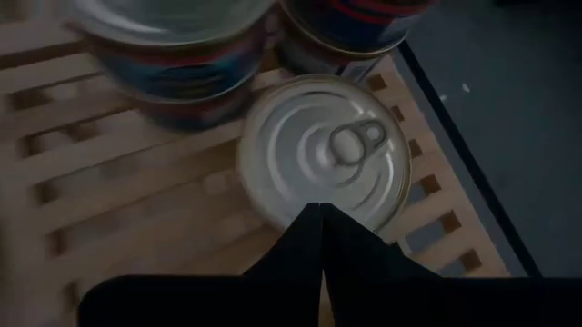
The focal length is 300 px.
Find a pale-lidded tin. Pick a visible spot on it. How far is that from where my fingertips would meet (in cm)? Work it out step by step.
Where the fingertips would meet: at (321, 215), depth ≈ 10.9 cm
Pale-lidded tin: at (324, 153), depth ≈ 13.8 cm
Forward = object depth − fingertip depth = 13.8 − 10.9 = 2.9 cm
Right of the fingertips ≈ 0.4 cm
Down from the fingertips ≈ -2.4 cm
Straight-line distance = √(forward² + right² + down²) = √(2.9² + 0.4² + (-2.4)²) = 3.8 cm
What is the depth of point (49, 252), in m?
0.145
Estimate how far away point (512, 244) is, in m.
1.349
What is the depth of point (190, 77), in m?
0.112
